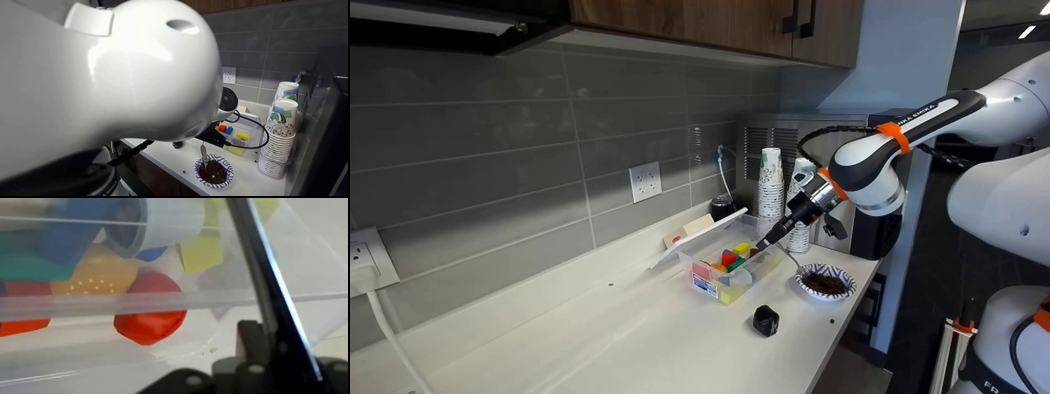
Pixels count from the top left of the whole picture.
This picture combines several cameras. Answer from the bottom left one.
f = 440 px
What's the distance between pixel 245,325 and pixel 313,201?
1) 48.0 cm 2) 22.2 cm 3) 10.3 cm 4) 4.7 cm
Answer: 2
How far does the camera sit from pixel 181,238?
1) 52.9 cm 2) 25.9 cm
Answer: 2
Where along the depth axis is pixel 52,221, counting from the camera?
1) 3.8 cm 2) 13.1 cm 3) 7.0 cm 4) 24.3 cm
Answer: 4
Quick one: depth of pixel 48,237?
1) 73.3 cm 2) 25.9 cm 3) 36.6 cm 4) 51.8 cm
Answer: 2
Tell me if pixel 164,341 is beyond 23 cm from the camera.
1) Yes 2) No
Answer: 1
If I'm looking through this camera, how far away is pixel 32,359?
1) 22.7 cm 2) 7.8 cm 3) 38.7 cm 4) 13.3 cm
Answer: 3
